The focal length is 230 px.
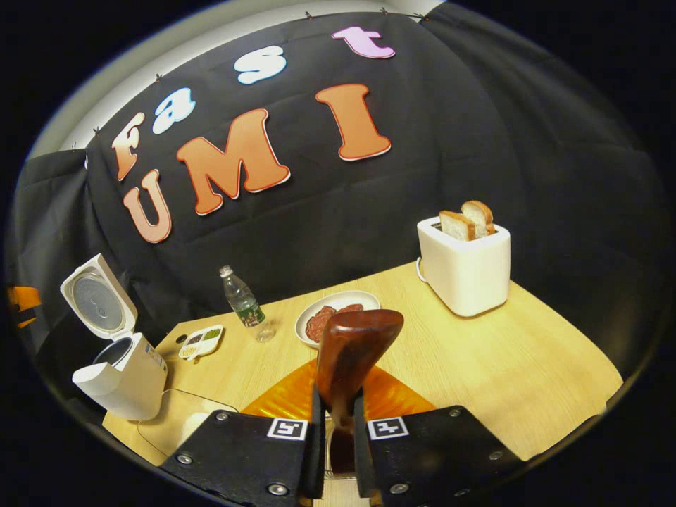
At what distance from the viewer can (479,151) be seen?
0.574 metres

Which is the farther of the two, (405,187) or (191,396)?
(405,187)

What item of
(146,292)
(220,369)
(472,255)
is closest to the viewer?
(472,255)

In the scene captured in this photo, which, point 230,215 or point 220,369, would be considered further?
point 230,215

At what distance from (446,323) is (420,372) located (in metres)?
0.130

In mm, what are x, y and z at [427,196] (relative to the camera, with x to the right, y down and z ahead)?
(282, -203, 651)

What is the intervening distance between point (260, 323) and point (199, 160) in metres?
0.632

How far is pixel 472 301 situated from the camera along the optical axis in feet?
1.107

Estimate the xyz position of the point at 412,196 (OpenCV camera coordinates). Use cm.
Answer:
(23.0, -20.2, 65.2)

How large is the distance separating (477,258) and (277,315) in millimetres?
564

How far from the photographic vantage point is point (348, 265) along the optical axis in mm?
743

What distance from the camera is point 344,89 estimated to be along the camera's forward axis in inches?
20.74

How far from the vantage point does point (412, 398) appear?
8.5 centimetres

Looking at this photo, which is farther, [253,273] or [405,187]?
[253,273]

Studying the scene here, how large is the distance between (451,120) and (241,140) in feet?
2.226

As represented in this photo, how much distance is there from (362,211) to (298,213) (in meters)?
0.199

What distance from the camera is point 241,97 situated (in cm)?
52.7

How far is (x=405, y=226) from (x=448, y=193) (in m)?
0.193

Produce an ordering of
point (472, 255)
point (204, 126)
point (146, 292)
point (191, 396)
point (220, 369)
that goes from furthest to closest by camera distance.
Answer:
point (146, 292) > point (204, 126) > point (220, 369) > point (191, 396) > point (472, 255)

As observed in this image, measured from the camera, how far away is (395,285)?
23.22 inches

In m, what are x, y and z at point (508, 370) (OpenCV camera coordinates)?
(0.247, 0.189, 0.210)

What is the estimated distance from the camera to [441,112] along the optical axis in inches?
21.20

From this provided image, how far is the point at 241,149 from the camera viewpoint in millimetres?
599
